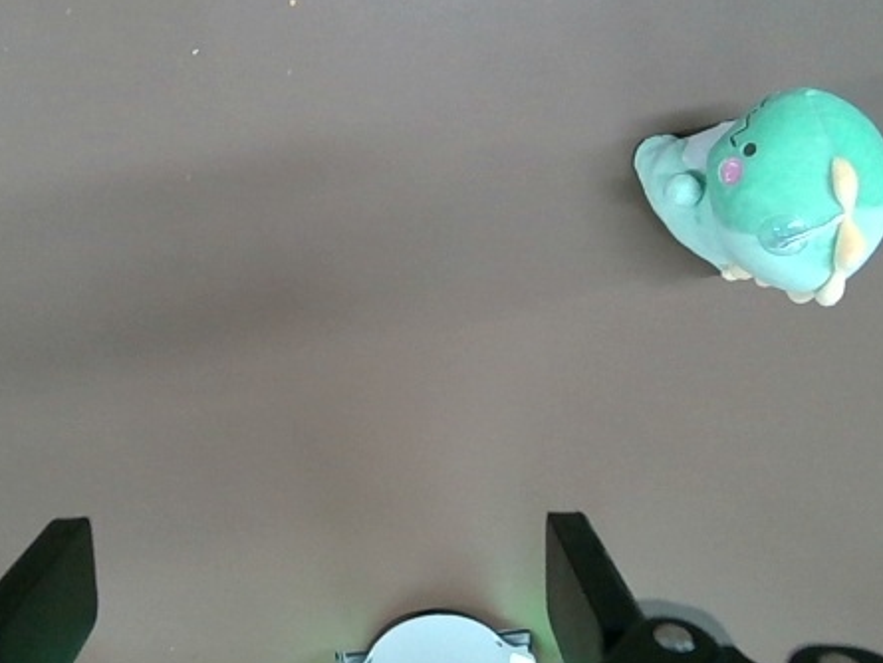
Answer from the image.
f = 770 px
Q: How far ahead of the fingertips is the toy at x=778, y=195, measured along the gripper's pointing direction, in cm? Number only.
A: 28.8
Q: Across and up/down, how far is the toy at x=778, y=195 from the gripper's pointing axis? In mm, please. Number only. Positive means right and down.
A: (+251, -58)
